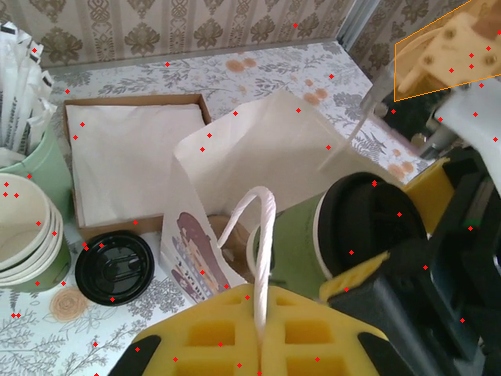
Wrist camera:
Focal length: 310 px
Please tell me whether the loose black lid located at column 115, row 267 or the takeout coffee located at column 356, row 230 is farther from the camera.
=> loose black lid
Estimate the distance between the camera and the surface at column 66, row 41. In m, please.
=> 0.525
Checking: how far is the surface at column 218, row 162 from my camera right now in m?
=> 0.266
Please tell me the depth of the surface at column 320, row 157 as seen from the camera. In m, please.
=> 0.270
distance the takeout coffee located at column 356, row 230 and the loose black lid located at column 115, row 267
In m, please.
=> 0.327
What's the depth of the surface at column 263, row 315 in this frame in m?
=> 0.071
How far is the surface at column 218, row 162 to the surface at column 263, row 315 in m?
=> 0.205
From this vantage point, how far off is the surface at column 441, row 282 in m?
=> 0.106
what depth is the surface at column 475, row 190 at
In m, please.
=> 0.132
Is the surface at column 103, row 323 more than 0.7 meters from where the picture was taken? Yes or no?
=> No
